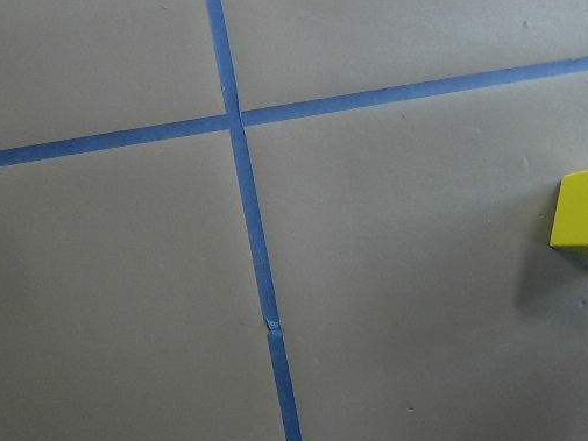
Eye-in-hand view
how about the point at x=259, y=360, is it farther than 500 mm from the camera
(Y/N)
N

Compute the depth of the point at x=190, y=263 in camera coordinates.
It's about 340 mm away.

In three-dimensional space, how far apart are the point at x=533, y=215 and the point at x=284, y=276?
Estimated: 172 mm.

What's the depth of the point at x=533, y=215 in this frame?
I'd estimate 366 mm.

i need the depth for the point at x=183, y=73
Depth: 348 mm.

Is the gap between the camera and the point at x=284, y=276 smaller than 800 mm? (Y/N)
Y

